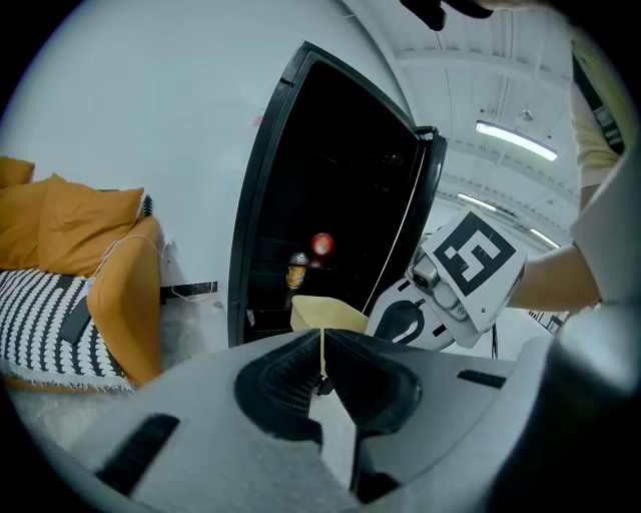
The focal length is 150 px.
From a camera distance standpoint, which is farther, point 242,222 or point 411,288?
point 242,222

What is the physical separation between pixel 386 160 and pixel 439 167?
137mm

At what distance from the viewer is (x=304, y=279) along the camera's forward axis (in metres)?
0.574

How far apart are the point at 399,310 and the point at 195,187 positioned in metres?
0.943

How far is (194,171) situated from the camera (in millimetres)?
563

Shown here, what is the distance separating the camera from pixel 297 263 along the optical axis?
19.49 inches

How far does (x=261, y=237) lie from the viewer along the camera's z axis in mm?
518

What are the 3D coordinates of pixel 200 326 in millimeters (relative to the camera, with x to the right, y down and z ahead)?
(-664, 389, 665)

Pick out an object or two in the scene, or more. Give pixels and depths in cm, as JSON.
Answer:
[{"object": "container", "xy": [326, 314], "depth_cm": 28.9}]

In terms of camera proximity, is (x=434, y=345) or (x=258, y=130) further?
(x=258, y=130)

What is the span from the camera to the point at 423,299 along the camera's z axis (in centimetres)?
14.2

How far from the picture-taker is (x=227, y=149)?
615 mm

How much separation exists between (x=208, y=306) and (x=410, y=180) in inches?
46.44

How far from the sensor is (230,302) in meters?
0.250

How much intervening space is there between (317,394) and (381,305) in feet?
2.231

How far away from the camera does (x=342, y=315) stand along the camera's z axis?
28.4cm

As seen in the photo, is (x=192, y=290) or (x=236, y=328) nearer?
(x=236, y=328)

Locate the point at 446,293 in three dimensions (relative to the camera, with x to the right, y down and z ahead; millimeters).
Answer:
(120, 35, 118)
